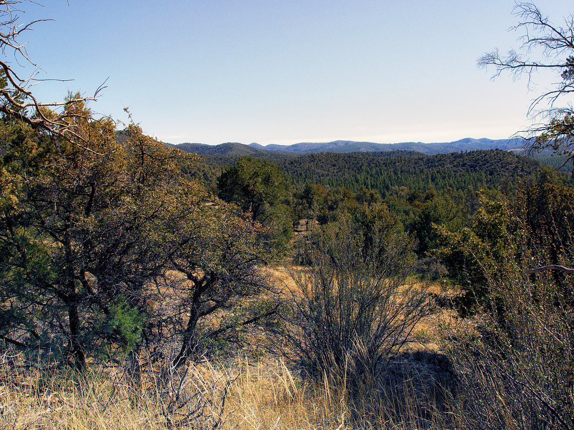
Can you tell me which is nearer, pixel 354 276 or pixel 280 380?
pixel 280 380

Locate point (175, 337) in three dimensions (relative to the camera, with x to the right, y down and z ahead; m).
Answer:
(-2.62, 2.86, 8.27)

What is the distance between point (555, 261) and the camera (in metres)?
6.04

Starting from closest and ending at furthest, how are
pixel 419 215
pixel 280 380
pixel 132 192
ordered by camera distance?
1. pixel 280 380
2. pixel 132 192
3. pixel 419 215

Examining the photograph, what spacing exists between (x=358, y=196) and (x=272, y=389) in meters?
45.1

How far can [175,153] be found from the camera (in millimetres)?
8638

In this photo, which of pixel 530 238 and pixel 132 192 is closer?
pixel 530 238

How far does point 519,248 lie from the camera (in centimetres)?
509

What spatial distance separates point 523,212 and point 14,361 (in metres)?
6.51

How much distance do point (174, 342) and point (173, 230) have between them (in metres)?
2.68

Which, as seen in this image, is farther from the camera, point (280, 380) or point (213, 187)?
point (213, 187)

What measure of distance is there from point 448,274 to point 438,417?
214 inches

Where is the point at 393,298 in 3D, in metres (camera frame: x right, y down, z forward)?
(1.77, 1.38, 5.92)

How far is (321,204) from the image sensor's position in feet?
130

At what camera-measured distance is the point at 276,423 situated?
2.80 metres

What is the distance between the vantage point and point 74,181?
6654 millimetres

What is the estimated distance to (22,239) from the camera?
238 inches

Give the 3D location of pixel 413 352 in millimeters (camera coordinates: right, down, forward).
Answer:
(3892, 4207, 11134)

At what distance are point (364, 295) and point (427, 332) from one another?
8065 millimetres

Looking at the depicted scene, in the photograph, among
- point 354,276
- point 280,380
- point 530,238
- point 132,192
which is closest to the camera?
point 280,380

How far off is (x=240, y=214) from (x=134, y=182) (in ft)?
11.7

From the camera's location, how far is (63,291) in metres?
6.72

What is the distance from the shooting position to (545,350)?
10.0 ft
